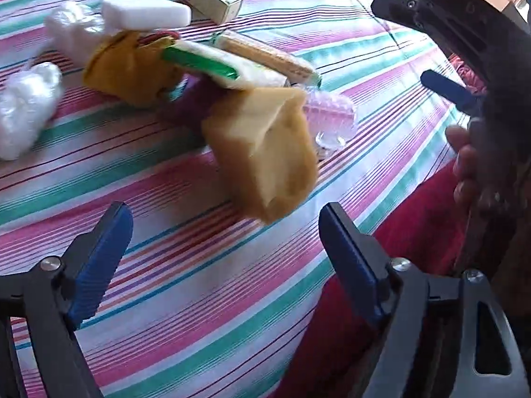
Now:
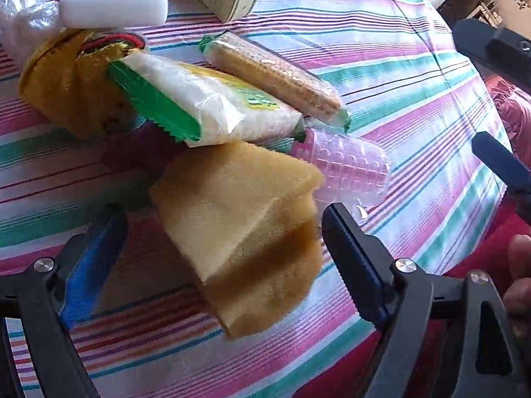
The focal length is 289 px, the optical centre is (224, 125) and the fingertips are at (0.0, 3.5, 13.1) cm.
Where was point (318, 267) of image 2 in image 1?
[317, 175]
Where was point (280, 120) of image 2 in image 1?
[274, 79]
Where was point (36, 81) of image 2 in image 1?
[101, 69]
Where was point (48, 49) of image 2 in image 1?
[108, 46]
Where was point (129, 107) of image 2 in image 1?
[179, 77]
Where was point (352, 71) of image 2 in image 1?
[320, 51]
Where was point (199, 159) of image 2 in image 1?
[231, 99]
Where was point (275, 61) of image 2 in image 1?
[262, 45]
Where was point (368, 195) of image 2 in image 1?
[343, 131]
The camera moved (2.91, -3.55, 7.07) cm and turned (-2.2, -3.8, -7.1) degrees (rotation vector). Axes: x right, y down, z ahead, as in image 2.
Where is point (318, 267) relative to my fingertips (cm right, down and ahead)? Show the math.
In image 1: (317, 175)
Lens distortion: too large to triangulate
Estimated depth ≈ 11.5 cm
Right of the camera ≈ 4.3 cm
Down from the camera ≈ 6.4 cm
From the fingertips = (right, down, depth) − fingertips = (4.3, 6.4, 11.5) − (0.0, 3.5, 13.1) = (4.3, 2.9, -1.6) cm
Between the fingers? no
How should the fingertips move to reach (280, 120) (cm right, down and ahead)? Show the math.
In image 1: (274, 79)
Lens distortion: small
Without the rotation = (274, 79) rotated by (2.2, 3.8, 7.1) degrees = (300, 75)
Parallax in y = 75 − 120 = -45 px
Pixels from centre = 75 − 125 = -50 px
Depth = (focal length × move down − pixels from centre × move ahead) ÷ parallax = (289 × (-3.55) − (-50) × 7.07) ÷ (-45) = (-1025.95 − (-353.5)) ÷ (-45) = -672.45 ÷ (-45) = 14.9 cm
Right of the camera = (x − centre x) × depth ÷ focal length = (280 − 224) × 14.9 ÷ 289 = 2.9 cm
Down from the camera = (y − centre y) × depth ÷ focal length = (120 − 125) × 14.9 ÷ 289 = -0.3 cm
From the fingertips = (right, down, depth) − fingertips = (2.9, -0.3, 14.9) − (0.0, 3.5, 13.1) = (2.9, -3.8, 1.8) cm
Between the fingers? no
